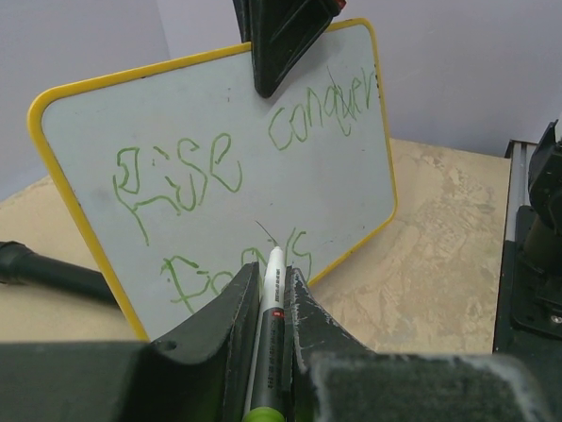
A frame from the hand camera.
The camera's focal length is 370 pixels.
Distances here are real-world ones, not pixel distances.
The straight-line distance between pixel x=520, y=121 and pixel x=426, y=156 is 0.163 m.
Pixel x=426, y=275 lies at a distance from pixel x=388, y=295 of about 0.055 m.
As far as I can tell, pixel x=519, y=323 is 0.336 m from the camera.
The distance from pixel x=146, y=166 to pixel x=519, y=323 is 0.353 m.
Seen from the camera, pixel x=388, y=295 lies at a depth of 0.387 m.
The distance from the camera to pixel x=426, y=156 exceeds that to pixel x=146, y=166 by 0.372 m.
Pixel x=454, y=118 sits 0.637 m from the camera.
